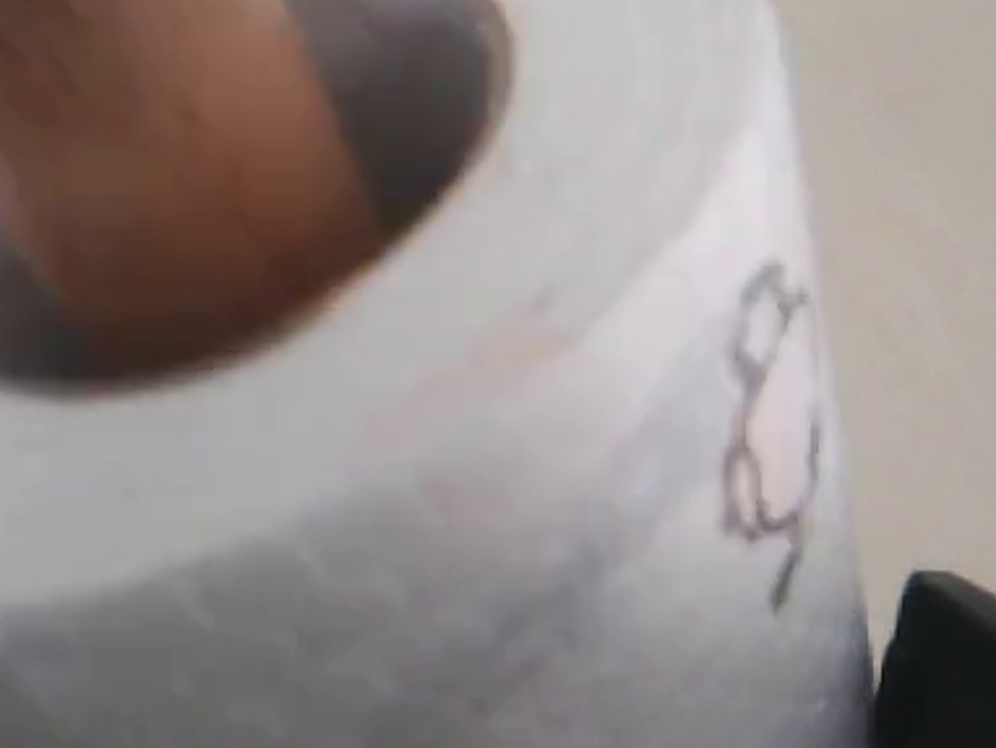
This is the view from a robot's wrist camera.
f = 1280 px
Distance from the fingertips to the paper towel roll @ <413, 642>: 2 inches.
